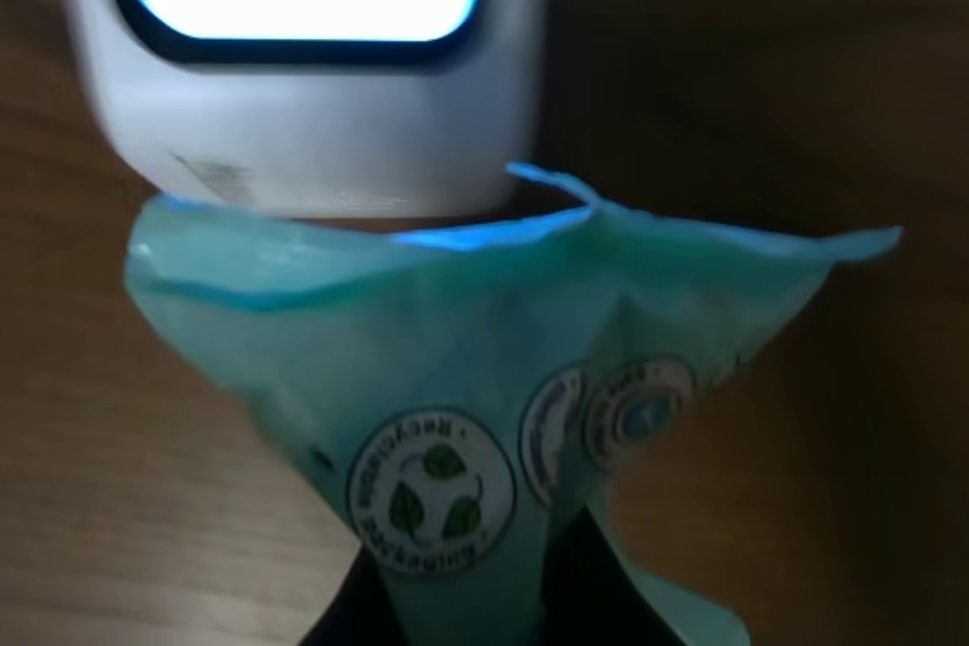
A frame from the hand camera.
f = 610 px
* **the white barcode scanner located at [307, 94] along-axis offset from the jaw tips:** 4.7 centimeters.
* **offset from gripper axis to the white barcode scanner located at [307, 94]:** 3.0 centimeters left and 6.0 centimeters up.
